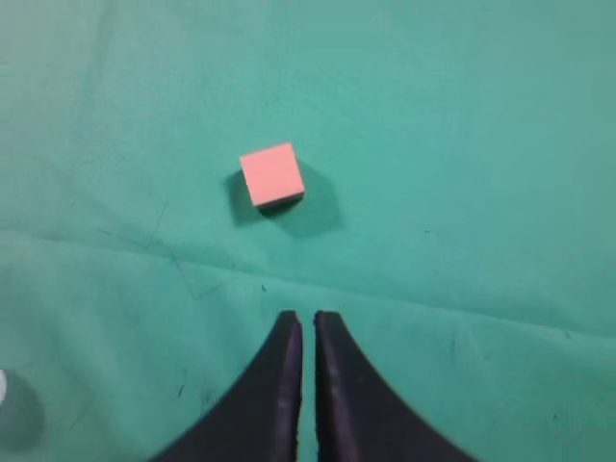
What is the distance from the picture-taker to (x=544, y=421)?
29.6 centimetres

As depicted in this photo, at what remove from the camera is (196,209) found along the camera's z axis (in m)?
0.310

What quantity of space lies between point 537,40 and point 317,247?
20.5cm

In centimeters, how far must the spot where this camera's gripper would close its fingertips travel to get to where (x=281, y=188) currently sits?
16.7

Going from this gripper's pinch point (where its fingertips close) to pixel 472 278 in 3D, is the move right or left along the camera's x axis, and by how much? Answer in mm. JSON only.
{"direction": "right", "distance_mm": 105}

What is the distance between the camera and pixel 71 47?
12.63 inches

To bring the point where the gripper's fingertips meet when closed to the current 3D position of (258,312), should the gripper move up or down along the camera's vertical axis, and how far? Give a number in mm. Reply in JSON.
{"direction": "down", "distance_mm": 38}

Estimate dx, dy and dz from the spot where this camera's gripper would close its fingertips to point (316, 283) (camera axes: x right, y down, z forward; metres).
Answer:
(0.005, 0.020, 0.184)

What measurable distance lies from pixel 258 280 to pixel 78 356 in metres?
0.122

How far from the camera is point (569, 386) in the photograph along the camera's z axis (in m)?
0.298

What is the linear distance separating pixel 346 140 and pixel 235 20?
112 millimetres

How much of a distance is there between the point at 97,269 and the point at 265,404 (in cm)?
26.4

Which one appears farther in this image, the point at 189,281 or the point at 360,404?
the point at 189,281

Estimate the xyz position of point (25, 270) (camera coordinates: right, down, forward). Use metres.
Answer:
(-0.183, 0.037, 0.306)

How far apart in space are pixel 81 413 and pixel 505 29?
37.2 centimetres

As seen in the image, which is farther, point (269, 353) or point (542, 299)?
point (542, 299)

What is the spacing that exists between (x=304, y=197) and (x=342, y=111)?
64 millimetres

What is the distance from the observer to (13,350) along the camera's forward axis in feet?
0.987

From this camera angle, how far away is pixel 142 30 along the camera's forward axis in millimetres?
322

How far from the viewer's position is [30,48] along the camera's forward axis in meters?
0.320

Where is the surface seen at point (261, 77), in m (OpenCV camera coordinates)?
(-0.033, -0.092, 0.319)

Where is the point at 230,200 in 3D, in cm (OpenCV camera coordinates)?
(-5.3, -0.9, 31.1)

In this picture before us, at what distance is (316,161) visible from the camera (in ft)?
1.029

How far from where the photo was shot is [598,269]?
306 mm

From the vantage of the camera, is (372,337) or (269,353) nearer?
(269,353)
